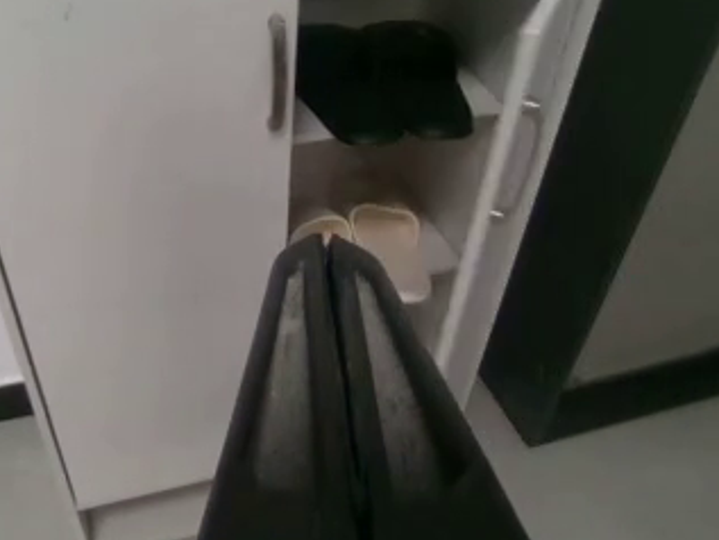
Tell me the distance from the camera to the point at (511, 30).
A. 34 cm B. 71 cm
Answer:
B.
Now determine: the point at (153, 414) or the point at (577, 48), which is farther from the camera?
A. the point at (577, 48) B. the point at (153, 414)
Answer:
B.
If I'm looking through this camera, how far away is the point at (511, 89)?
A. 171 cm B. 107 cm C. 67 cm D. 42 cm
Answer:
C.
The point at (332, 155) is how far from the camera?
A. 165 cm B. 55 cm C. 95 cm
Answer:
C.
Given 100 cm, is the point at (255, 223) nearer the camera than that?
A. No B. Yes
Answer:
B.
